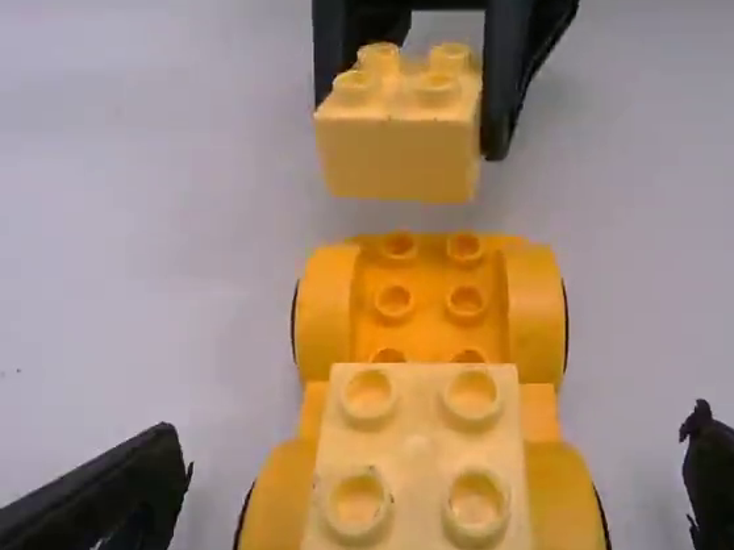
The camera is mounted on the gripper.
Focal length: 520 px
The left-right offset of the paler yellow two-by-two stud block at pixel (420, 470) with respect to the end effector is 0.2 cm left.
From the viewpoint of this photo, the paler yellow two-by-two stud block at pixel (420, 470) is 7.6 cm away.
